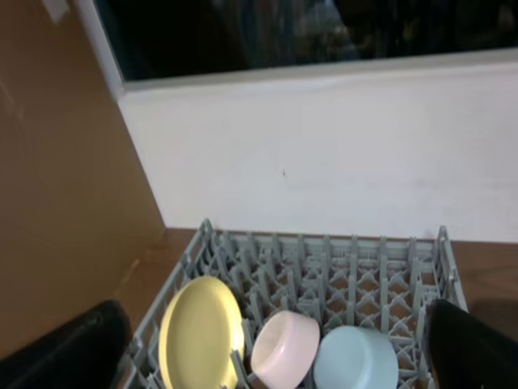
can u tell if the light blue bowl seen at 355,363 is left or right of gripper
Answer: right
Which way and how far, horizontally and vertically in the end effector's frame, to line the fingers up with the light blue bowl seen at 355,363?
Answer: 109 millimeters right / 316 millimeters down
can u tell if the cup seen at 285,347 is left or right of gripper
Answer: right
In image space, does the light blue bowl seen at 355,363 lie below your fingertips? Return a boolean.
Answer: true
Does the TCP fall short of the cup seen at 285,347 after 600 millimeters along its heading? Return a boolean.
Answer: false
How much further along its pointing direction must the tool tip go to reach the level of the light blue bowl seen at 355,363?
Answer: 234 millimeters
